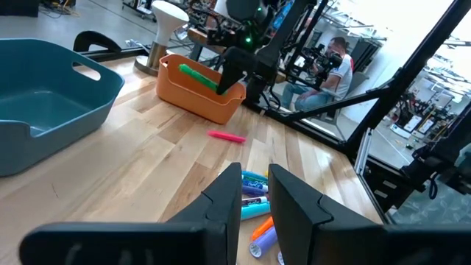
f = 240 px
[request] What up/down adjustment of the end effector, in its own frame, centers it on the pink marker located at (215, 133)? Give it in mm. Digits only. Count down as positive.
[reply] 113
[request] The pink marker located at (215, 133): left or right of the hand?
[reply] left
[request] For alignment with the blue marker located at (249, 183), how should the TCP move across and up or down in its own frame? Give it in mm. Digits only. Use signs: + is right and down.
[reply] (9, 156)
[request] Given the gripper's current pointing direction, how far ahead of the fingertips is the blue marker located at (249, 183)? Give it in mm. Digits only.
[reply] 248
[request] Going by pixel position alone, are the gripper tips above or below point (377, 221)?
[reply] above
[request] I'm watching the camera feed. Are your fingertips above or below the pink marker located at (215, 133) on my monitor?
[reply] below
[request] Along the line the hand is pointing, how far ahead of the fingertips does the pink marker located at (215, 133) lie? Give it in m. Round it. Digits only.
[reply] 0.37
